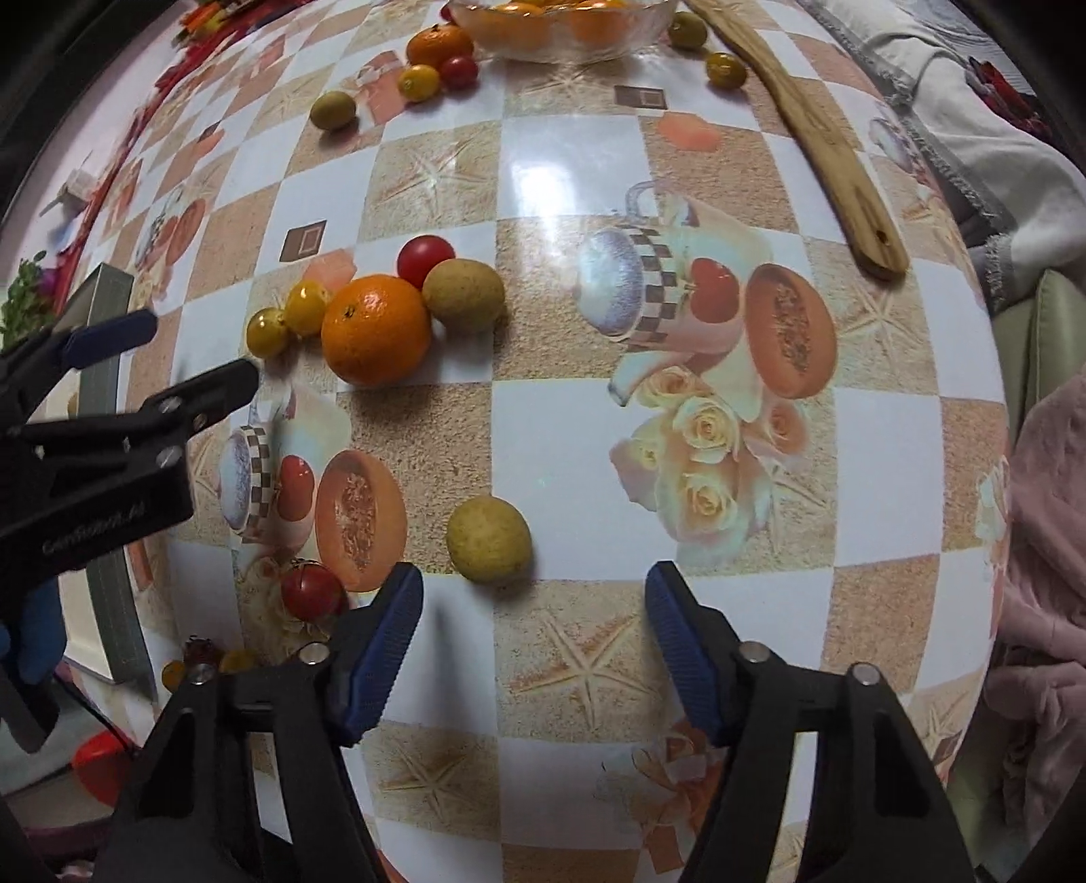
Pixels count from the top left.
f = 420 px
Reading this image like a line of Arabic text, which would you reach first, the red tomato near [311, 589] or the tan round fruit near [488, 538]?
Answer:
The tan round fruit.
If this photo were rotated 180 degrees, would the orange near [375, 332] end up right of centre?
Answer:
Yes.
Which way should I slide the picture under the crop box to centre the orange near [375, 332], right or left?
Answer:
Right.
If you reflected this image in a mirror held along its side edge, would the reflection show the tan round fruit near [488, 538] to the left or right of the red tomato near [311, 589]?
Answer:
Left.
